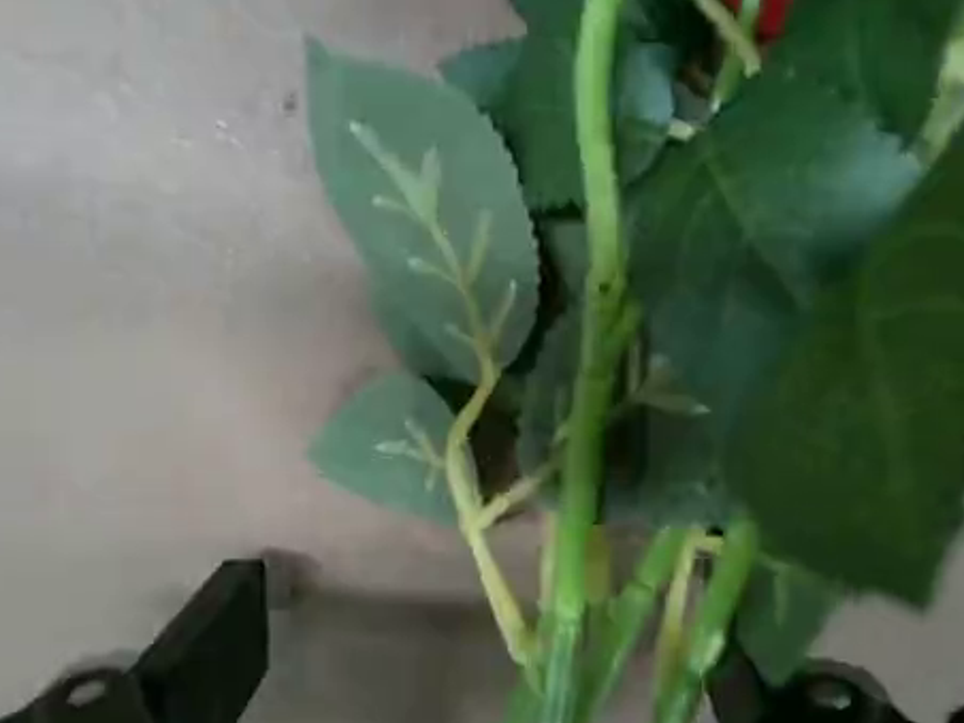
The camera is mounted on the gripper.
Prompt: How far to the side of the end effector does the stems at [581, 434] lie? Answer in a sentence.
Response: Laterally, the stems at [581, 434] lies away from the gripper tips by 1.6 centimeters to the right.

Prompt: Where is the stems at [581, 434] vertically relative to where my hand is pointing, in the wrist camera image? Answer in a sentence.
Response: From the hand camera's perspective, the stems at [581, 434] is offset from the gripper centerline by 4.0 centimeters up.

